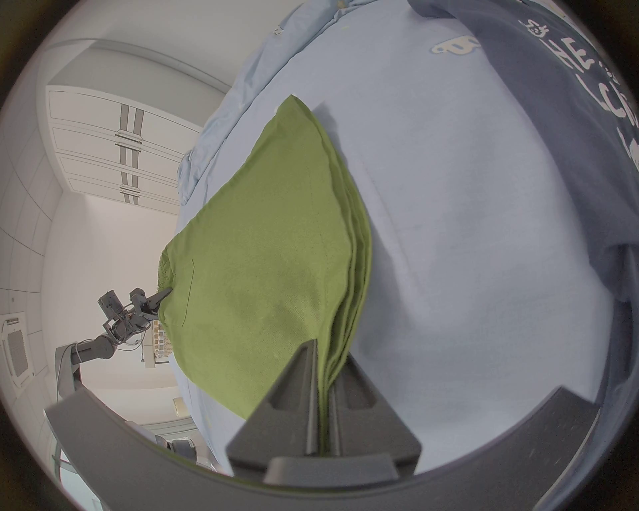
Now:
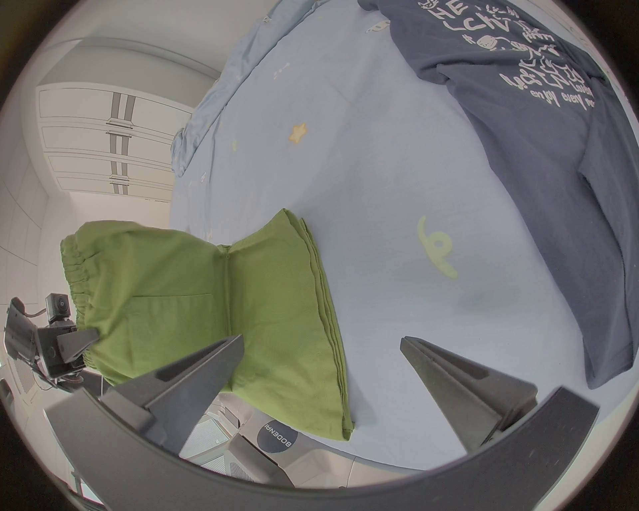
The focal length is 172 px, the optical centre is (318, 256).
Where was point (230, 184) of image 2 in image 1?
hidden
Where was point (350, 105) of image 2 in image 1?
[411, 268]
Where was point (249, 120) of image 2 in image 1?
hidden
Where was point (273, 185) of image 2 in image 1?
hidden
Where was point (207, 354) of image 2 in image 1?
on the gripper
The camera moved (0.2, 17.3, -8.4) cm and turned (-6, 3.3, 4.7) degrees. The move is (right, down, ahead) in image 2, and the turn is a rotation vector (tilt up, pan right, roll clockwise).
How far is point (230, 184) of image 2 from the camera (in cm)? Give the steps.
Same point in image 1: hidden, so can't triangulate
Depth by eye ≈ 32.9 cm
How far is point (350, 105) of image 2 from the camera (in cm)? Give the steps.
Same point in image 1: (411, 268)
Lens distortion: too large to triangulate
Depth by eye ≈ 16.2 cm
